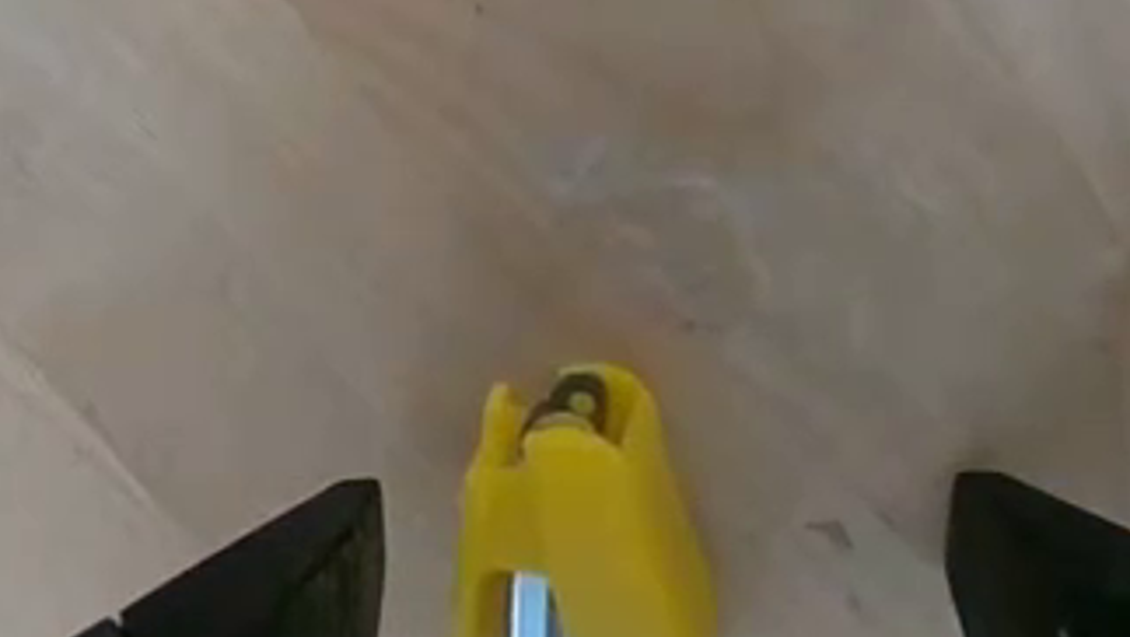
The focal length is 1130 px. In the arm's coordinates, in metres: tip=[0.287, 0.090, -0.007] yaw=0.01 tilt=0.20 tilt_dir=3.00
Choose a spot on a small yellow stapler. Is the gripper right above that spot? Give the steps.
Small yellow stapler: pixel (582, 593)
Where the gripper would land: (664, 516)
Offset right in the picture: about -0.006 m
Offset up in the picture: about -0.001 m
Picture right, in the arm's axes = (cos(yaw), sin(yaw)) = (cos(0.01), sin(0.01)) = (1.000, 0.010)
Picture up, in the arm's axes = (-sin(yaw), cos(yaw)) = (-0.010, 1.000)
Move = offset right * picture right + offset up * picture up = -0.006 * (1.000, 0.010) + (-0.001) * (-0.010, 1.000) = (-0.006, -0.001) m
Goal = tip + move = (0.287, 0.090) + (-0.006, -0.001) = (0.281, 0.089) m
Length of the move = sqrt((-0.006)^2 + (-0.001)^2) = 0.006 m
Lined up (within 0.02 m)? 0.006 < 0.02, so yes
